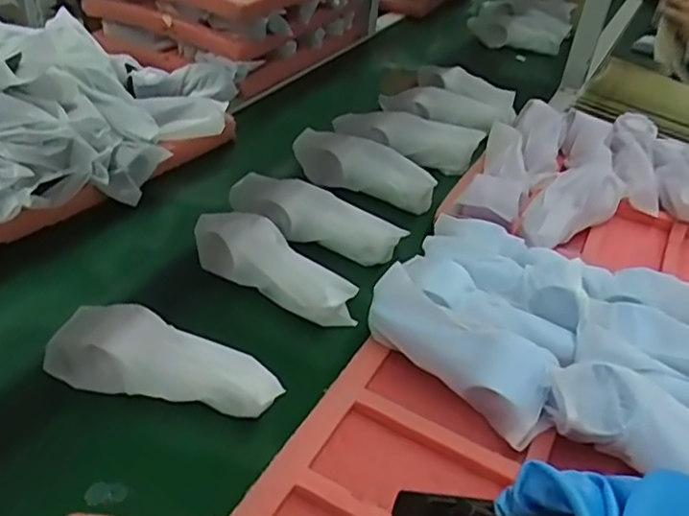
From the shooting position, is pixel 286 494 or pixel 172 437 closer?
pixel 286 494

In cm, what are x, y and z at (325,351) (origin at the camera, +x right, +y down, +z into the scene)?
(-1.9, 9.3, 62.5)

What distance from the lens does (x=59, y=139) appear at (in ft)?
2.100

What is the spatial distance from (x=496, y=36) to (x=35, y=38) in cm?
94.0

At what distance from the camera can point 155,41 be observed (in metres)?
1.044

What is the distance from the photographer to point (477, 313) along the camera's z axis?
1.777ft

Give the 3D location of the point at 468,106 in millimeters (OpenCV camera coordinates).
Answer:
(185, -225, 937)

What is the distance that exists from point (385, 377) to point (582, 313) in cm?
18.3

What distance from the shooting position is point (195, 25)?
0.965 meters

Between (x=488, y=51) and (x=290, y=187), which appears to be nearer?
(x=290, y=187)

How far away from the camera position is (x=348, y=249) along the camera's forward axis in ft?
2.296

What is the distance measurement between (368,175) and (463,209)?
14.1cm

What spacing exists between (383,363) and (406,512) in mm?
186

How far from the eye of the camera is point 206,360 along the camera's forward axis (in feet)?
1.626

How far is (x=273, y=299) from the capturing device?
0.631 metres

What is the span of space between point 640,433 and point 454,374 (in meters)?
0.142

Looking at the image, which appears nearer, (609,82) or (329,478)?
(329,478)

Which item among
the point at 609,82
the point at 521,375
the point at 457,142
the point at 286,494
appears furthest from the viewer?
the point at 609,82

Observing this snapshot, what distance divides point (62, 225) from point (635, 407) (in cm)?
60.7

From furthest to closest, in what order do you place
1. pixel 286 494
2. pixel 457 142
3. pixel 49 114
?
pixel 457 142 > pixel 49 114 > pixel 286 494

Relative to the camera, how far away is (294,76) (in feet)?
3.482

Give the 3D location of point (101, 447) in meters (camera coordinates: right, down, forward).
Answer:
(-0.197, 0.154, 0.512)

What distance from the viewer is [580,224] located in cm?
74.1
